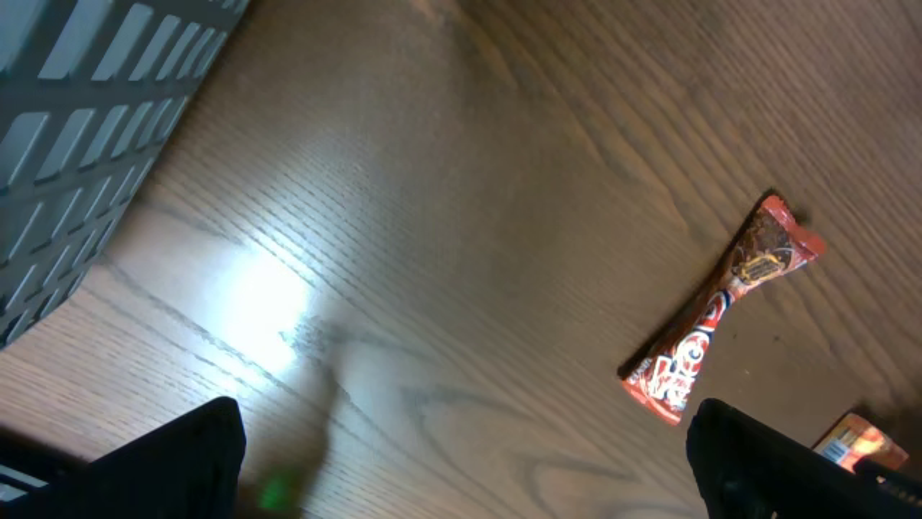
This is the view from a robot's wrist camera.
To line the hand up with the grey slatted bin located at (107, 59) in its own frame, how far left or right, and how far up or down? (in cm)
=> 11.5 centimeters to the left, 6.5 centimeters up
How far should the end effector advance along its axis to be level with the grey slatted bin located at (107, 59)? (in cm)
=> approx. 9.2 centimeters
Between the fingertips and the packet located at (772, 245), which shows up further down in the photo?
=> the fingertips
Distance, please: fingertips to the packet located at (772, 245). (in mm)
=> approx. 323 millimeters
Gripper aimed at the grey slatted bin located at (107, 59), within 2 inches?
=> no
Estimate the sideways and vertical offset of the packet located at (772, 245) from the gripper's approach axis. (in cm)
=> 21.9 centimeters to the right, 6.3 centimeters down
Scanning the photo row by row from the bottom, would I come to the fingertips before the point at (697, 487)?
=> no
